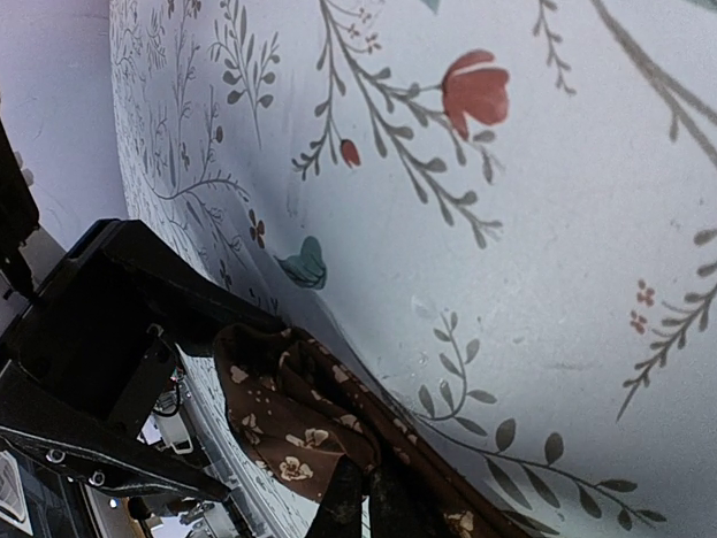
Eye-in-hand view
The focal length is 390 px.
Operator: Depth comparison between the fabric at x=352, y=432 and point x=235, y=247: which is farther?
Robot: point x=235, y=247
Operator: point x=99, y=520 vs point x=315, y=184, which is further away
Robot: point x=99, y=520
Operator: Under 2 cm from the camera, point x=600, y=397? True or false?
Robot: false
